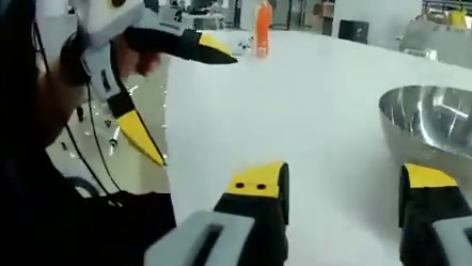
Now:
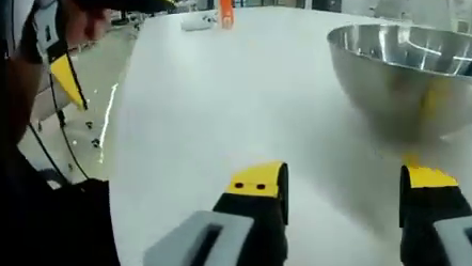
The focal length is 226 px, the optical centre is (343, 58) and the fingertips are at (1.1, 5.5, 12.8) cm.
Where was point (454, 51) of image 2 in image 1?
out of view
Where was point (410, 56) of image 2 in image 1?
[443, 118]
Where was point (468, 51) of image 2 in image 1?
out of view
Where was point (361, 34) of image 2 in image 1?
[404, 97]
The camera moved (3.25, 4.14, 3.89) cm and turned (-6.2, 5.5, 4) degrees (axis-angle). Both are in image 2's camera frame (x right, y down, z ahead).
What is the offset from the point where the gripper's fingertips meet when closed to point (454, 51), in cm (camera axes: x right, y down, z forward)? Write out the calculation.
Same point in image 1: out of view, so can't triangulate
Estimated depth ≈ 23.5 cm
Right of the camera ≈ 12.6 cm
Down from the camera ≈ -0.7 cm
Offset = (right, down, depth) - fingertips = (12.6, -0.7, 23.5) - (1.1, 5.5, 12.8) = (11.5, -6.2, 10.7) cm
Is that point where the fingertips would close? no
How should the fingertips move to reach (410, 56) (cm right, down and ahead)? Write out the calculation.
Same point in image 1: (443, 118)
Lens distortion: too large to triangulate
Estimated depth ≈ 25.2 cm
Right of the camera ≈ 7.7 cm
Down from the camera ≈ -0.2 cm
Offset = (right, down, depth) - fingertips = (7.7, -0.2, 25.2) - (1.1, 5.5, 12.8) = (6.6, -5.7, 12.4) cm
Is that point where the fingertips would close? no
